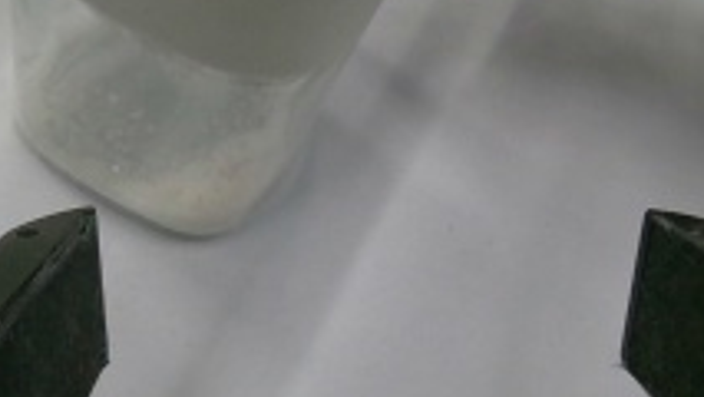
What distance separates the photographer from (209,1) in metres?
0.117

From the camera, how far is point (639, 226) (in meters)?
0.254

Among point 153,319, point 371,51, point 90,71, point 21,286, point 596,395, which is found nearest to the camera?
point 21,286

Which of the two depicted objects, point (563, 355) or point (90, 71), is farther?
point (563, 355)

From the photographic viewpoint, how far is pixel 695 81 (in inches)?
12.26

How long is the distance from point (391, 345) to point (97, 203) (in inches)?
3.43

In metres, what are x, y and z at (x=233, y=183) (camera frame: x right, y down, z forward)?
(-0.029, -0.003, 0.170)

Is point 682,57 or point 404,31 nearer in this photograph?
point 404,31

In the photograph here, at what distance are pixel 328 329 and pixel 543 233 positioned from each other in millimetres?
85

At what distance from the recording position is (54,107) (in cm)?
16.1

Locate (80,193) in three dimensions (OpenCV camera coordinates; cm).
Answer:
(-7.2, -0.1, 18.4)

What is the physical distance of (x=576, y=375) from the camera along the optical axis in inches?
8.32

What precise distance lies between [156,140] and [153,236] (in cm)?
3.9

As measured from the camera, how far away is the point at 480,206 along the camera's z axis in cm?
23.2

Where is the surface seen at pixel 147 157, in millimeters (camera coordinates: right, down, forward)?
(-47, -9, 162)

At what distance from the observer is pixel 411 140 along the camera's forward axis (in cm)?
23.6

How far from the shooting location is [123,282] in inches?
6.93

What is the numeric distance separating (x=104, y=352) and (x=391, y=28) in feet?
0.613

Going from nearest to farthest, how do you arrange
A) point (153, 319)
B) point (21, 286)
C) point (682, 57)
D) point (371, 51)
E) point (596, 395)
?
point (21, 286)
point (153, 319)
point (596, 395)
point (371, 51)
point (682, 57)

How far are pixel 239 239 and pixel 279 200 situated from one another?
0.061 ft

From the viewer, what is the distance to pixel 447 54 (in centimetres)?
26.4

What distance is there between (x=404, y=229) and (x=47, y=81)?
0.357 ft

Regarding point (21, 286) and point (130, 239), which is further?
point (130, 239)
